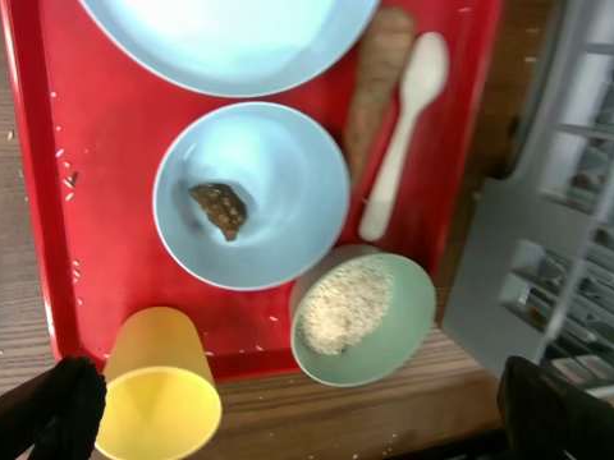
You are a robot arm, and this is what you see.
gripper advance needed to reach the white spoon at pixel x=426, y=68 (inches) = 9.6
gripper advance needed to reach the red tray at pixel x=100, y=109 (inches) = 7.3
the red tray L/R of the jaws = left
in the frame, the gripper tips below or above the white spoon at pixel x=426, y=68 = below
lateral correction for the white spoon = right
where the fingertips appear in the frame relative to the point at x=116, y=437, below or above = above
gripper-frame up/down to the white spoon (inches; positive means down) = -1.8
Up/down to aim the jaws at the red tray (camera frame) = up
